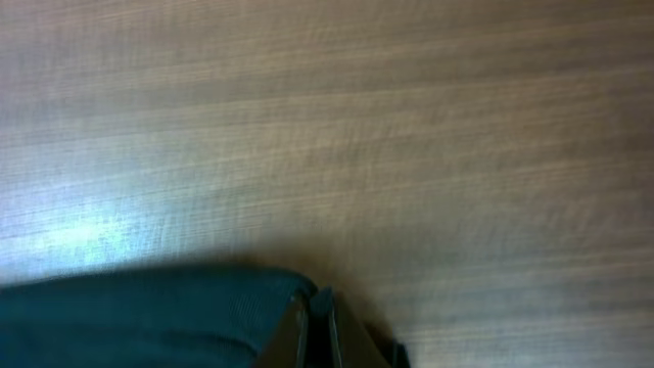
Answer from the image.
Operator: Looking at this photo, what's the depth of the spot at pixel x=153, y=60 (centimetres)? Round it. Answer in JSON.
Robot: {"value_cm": 19}
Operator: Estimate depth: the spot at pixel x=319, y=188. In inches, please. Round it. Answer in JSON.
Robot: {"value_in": 7}
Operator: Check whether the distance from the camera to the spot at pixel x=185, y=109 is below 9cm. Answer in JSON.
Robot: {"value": false}
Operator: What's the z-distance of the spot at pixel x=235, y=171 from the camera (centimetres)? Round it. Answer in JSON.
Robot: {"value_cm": 18}
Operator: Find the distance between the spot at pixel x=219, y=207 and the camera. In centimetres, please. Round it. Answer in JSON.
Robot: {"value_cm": 17}
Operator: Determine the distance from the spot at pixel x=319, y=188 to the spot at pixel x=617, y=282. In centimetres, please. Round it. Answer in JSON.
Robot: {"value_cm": 15}
